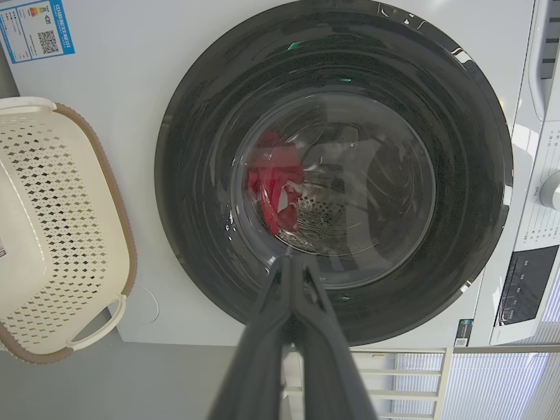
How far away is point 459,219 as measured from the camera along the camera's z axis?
37.9cm

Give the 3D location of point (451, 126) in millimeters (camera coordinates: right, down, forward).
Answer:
(199, -97, 342)

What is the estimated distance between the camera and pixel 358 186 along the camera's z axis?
17.49 inches

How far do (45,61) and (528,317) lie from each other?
2.613 ft

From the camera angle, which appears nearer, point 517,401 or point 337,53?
point 337,53

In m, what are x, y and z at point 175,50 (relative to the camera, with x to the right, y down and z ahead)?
(-0.124, -0.190, 0.373)

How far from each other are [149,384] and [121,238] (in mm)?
450

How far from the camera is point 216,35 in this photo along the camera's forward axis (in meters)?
0.357

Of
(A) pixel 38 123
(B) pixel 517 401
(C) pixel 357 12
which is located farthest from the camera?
(B) pixel 517 401

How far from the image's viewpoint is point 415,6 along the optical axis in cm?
30.8

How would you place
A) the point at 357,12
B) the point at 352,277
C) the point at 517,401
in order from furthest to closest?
the point at 517,401 → the point at 352,277 → the point at 357,12

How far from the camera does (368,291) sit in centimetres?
44.9

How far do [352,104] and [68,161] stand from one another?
393mm

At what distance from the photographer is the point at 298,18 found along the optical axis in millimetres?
315

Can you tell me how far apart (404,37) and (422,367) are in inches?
58.40

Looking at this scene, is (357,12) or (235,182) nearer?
(357,12)

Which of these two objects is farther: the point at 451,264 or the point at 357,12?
the point at 451,264

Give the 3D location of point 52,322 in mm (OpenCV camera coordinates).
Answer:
(-293, 145, 406)

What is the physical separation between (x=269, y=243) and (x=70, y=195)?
0.301 m

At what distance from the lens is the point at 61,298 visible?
44.7 centimetres

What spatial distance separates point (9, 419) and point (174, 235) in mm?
336

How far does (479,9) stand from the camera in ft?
0.971

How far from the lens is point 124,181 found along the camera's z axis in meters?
0.464
